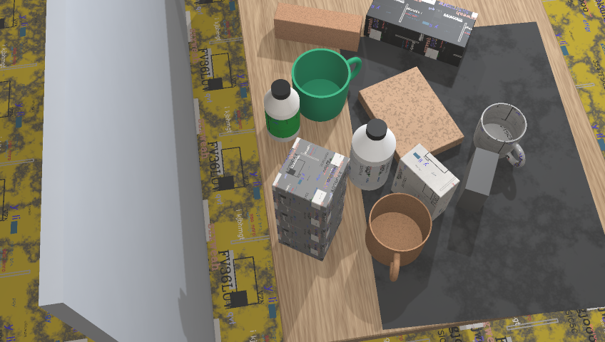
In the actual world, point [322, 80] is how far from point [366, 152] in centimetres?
23.2

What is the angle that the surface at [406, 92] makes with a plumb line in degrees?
90

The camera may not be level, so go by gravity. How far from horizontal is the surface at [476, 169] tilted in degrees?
0

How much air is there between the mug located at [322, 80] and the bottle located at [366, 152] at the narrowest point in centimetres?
7.7

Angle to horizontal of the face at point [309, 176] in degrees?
0

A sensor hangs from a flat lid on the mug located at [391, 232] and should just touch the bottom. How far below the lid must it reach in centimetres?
7.3

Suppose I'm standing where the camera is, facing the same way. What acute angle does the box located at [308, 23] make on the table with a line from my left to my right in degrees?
12

